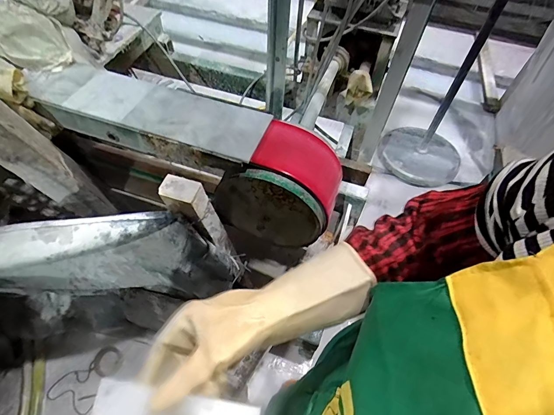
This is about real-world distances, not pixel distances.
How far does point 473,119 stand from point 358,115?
99.2 cm

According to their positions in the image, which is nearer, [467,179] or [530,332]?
[530,332]

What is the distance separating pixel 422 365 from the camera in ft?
0.66

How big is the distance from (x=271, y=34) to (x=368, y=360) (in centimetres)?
98.3

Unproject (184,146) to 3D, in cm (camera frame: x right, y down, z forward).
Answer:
(-19.0, -12.7, 68.4)

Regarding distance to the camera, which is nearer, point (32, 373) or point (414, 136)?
point (32, 373)

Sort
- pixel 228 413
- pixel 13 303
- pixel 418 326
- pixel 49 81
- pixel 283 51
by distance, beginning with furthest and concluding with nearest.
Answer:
pixel 13 303 > pixel 283 51 > pixel 49 81 > pixel 228 413 > pixel 418 326

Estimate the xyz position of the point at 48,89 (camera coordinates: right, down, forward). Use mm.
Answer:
(-520, -270, 755)

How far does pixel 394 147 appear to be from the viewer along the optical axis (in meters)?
1.71

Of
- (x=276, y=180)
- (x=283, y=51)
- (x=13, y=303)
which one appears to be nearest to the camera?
(x=276, y=180)

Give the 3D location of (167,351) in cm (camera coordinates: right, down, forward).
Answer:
(-10.8, 14.2, 32.6)

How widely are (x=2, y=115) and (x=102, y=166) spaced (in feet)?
1.21

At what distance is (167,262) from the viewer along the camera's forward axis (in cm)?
84.5

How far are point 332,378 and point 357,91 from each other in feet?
3.12

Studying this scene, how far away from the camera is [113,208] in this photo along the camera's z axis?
0.93 meters

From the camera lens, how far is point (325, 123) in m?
1.46

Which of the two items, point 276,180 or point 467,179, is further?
point 467,179

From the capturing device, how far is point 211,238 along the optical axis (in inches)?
30.22

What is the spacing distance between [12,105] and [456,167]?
67.96 inches

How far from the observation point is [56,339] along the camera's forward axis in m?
1.13

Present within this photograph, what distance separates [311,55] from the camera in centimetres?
113.4

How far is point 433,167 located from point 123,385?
164.5 cm

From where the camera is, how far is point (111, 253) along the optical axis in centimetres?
80.9
